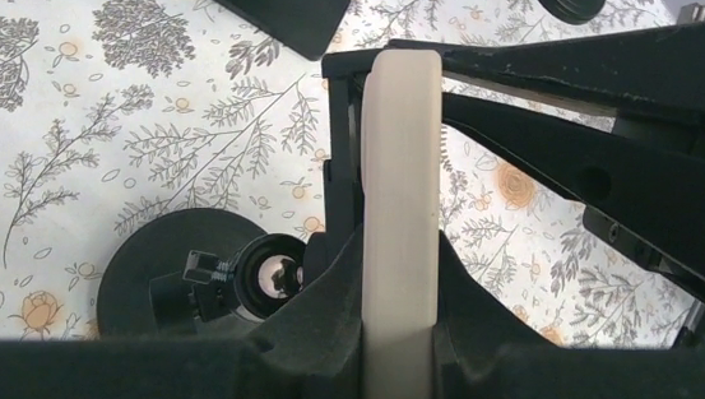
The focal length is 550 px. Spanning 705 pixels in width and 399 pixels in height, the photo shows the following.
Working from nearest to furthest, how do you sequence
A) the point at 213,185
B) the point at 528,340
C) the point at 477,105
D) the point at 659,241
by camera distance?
1. the point at 528,340
2. the point at 659,241
3. the point at 477,105
4. the point at 213,185

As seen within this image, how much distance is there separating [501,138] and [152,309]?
0.854 ft

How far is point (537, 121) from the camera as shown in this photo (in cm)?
13.2

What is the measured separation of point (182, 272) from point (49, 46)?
160 mm

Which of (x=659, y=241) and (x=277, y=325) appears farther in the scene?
(x=659, y=241)

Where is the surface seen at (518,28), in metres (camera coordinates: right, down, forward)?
(0.164, -0.169, 0.520)

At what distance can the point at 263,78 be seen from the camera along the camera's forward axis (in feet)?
1.30

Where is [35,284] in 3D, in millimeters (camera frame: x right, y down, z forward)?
(-172, 46, 319)

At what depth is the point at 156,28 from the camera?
0.37 m

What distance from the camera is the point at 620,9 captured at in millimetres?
600

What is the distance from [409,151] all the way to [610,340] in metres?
0.48

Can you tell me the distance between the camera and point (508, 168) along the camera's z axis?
477 mm

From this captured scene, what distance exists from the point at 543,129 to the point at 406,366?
7.4 cm

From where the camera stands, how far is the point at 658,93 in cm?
10.8

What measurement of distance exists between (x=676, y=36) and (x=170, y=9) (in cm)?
34.7

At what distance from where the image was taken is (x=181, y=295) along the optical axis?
31.4 cm

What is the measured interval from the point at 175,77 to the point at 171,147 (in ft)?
0.16

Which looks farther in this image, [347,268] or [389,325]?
[347,268]

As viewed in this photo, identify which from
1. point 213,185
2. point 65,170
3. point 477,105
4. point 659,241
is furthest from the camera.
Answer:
point 213,185

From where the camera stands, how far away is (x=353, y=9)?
1.452 feet

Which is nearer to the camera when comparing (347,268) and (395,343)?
(395,343)

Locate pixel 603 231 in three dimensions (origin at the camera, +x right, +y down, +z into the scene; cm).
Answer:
(7.8, 1.0, 16.4)

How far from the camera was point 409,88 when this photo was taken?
0.289 feet
